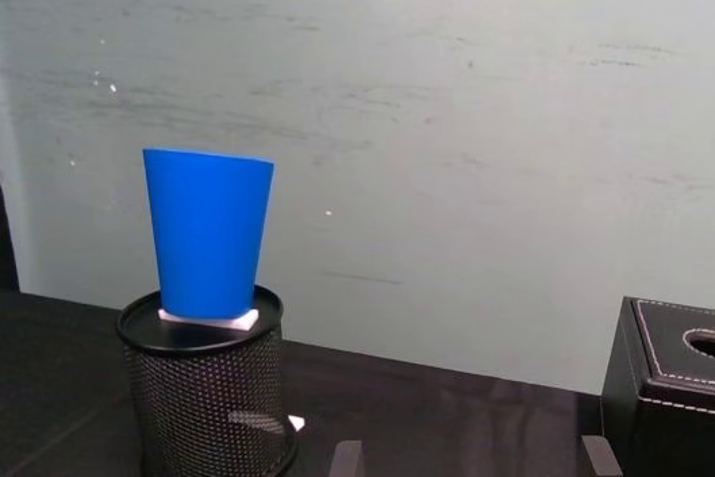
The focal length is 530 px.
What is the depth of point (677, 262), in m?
0.677
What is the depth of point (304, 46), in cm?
67.3
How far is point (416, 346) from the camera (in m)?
0.789
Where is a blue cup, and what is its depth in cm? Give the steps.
Position in the image: (208, 197)
Edge pixels: (194, 317), (209, 152)
Size in pixels = √((209 - 194)² + (317 - 152)²) = 166 px
Physical size ≈ 8.1 cm
Depth = focal length · physical size / size in pixels = 530 · 8.1 / 166 = 25.9 cm
